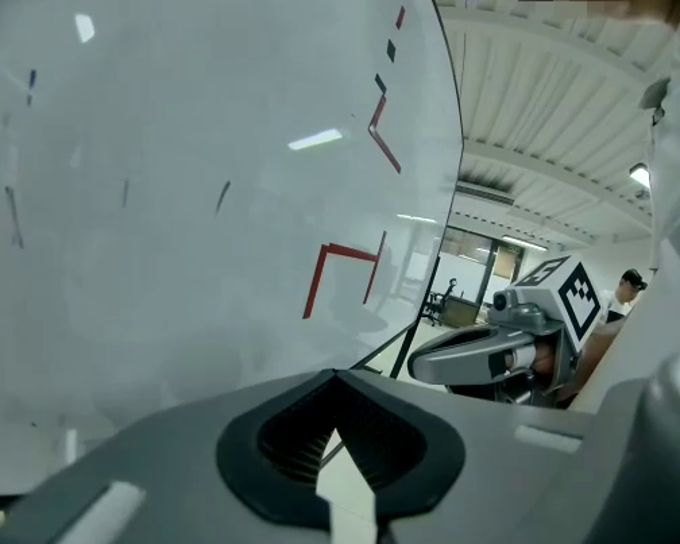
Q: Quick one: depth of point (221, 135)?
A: ~3.7 in.
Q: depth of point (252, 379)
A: ~6.7 in.
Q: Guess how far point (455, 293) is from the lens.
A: ~162.4 in.
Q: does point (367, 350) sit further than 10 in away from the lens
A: Yes.
